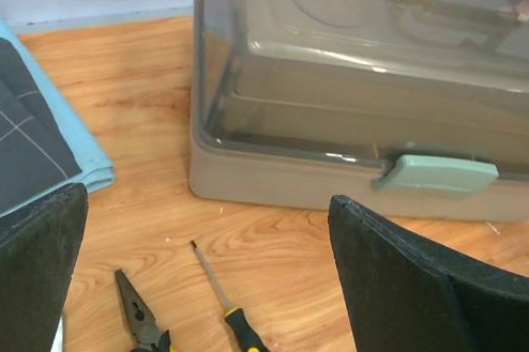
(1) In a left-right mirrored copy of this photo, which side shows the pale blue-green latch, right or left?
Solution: left
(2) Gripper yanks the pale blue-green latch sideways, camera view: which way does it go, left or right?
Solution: left
